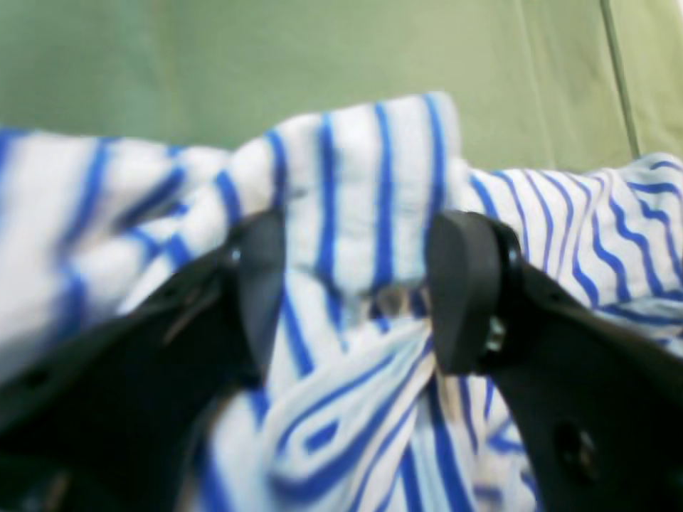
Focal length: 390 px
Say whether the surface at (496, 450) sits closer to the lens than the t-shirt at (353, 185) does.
No
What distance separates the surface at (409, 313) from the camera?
Close to 12.1 cm.
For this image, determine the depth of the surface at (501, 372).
8.9 cm from the camera.
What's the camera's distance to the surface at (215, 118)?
Roughly 13.3 cm.
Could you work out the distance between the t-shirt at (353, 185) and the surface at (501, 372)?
About 6.5 cm apart.
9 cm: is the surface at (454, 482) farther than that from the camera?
Yes
